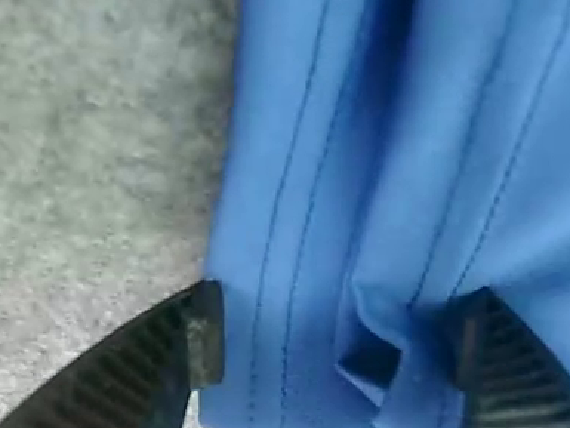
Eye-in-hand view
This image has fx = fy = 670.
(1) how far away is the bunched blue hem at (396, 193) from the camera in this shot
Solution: about 10.1 centimetres
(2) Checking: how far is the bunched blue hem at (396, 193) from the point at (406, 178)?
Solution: about 0.3 centimetres
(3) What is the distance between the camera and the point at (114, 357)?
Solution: about 10.4 centimetres
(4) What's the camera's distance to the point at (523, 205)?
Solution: about 9.9 centimetres
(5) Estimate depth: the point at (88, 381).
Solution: about 9.9 centimetres
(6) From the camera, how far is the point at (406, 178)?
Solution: about 9.9 centimetres
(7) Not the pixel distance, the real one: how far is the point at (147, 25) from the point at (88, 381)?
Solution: about 5.3 centimetres
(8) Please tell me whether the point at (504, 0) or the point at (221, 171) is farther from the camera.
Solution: the point at (221, 171)
